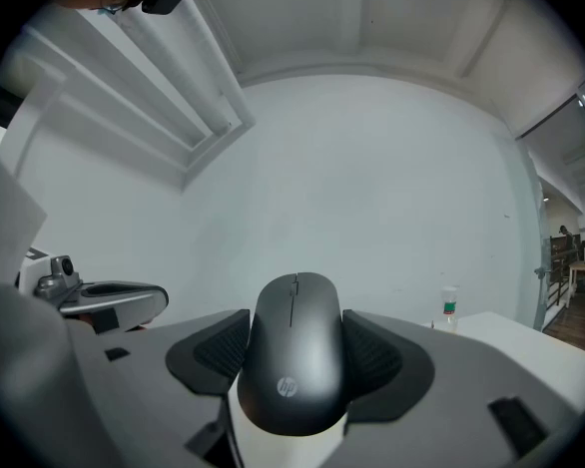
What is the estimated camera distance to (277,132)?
30.43 inches

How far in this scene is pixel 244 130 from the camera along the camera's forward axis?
2.677ft

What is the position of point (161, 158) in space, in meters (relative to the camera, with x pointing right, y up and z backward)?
(-0.798, 0.468, -0.694)

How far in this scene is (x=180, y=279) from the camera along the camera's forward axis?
0.814 meters

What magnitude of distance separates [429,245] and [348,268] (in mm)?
425

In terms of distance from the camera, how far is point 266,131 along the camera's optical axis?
0.787 m

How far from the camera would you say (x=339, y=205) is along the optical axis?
2.228 feet

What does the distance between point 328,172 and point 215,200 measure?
643 millimetres

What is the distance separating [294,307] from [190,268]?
97.2 cm

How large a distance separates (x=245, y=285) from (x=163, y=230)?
1.981 ft

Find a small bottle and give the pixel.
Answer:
[449, 305]

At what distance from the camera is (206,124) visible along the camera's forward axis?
771 mm

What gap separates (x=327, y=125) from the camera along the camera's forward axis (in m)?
0.722

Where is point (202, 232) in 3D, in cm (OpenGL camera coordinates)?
(-53.0, 1.4, -81.0)

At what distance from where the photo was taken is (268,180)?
75.7 centimetres

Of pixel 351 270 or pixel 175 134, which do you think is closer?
pixel 351 270

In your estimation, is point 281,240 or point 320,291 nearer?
point 320,291

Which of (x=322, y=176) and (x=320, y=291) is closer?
(x=320, y=291)

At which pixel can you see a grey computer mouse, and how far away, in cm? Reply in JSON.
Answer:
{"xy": [295, 354], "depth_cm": 6.2}
